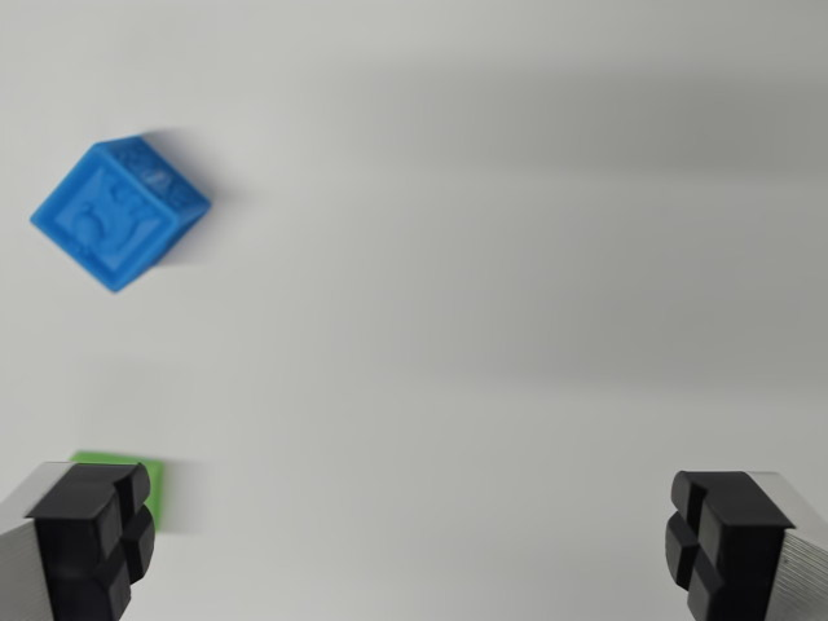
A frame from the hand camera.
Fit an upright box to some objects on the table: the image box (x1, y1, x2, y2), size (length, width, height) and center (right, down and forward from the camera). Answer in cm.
blue cube block: [31, 137, 210, 291]; [5.8, 5.7, 5.2]; [-15.0, -5.3, 35.3] cm

